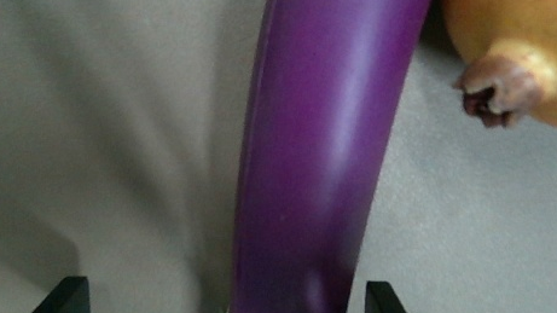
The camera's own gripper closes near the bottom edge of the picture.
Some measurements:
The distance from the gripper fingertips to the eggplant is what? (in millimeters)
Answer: 88
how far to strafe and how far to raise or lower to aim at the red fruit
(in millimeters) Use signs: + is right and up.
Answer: +69, +90
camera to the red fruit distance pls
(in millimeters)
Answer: 90
